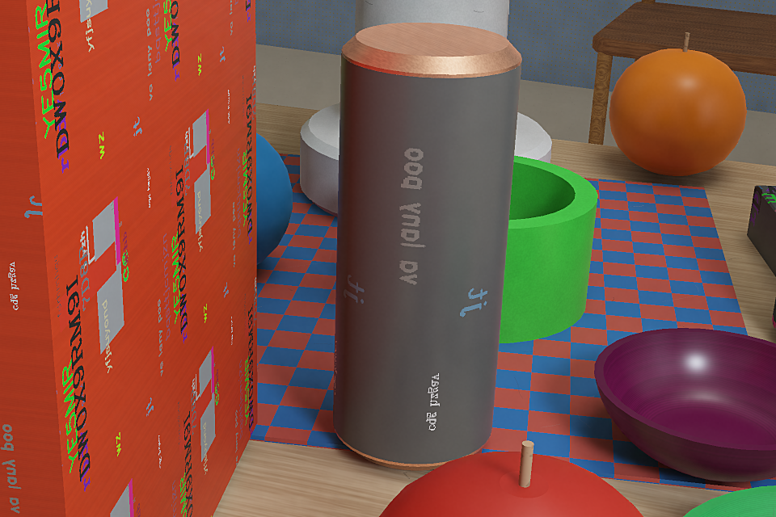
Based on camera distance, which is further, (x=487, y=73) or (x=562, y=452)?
(x=562, y=452)

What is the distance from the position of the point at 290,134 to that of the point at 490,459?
471 millimetres

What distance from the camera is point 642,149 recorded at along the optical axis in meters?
0.651

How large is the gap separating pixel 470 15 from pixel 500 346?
17.4 cm

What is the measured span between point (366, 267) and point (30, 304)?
15.3 centimetres

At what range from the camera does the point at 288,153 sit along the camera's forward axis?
2.271 ft

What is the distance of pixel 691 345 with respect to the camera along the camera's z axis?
1.422 ft

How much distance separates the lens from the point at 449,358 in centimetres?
37.1

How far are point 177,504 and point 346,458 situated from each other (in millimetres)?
87

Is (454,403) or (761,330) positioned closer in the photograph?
(454,403)

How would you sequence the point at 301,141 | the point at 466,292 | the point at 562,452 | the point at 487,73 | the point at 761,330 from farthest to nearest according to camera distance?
the point at 301,141
the point at 761,330
the point at 562,452
the point at 466,292
the point at 487,73

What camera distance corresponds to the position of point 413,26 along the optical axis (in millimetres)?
373

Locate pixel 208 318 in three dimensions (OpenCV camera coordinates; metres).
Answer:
(-0.049, 0.017, 0.336)

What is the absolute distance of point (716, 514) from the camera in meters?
0.334

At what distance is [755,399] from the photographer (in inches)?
16.68

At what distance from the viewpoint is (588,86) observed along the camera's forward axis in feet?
12.128

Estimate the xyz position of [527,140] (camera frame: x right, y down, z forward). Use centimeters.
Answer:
(6.9, -5.8, 60.5)
